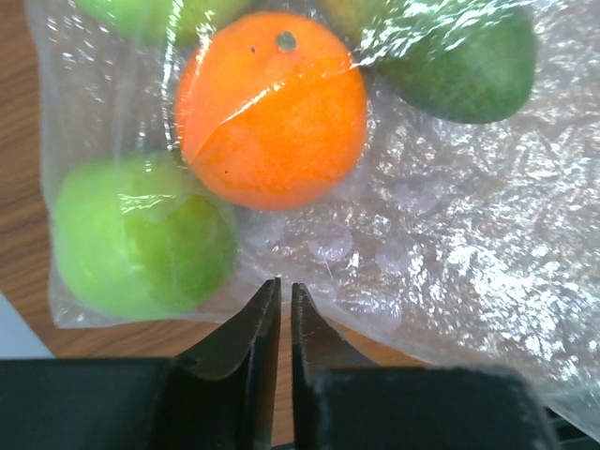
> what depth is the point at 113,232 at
It's roughly 0.135 m from the lens.
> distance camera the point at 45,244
0.224 m from the camera.
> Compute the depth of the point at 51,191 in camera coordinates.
That's 0.210 m.
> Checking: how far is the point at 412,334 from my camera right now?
It's roughly 0.236 m from the lens.
